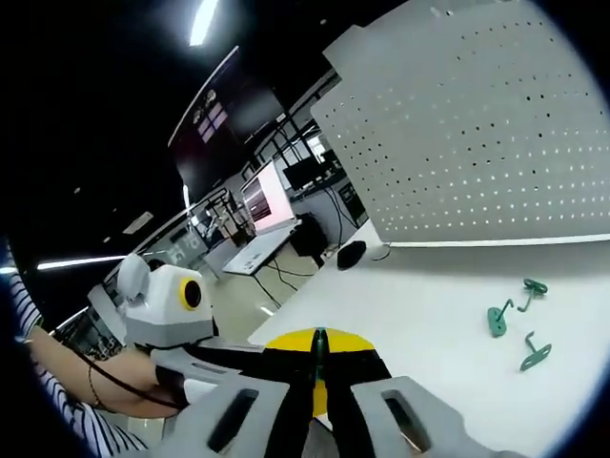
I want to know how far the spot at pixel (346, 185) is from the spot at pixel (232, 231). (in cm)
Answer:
292.8 cm
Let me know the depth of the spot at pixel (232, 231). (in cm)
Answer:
426.0 cm
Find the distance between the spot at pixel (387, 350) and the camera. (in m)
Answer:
0.238 m
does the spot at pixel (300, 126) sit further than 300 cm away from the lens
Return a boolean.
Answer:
True
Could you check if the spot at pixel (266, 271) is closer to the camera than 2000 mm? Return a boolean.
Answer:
False
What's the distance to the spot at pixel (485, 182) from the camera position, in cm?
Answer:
22.4 cm
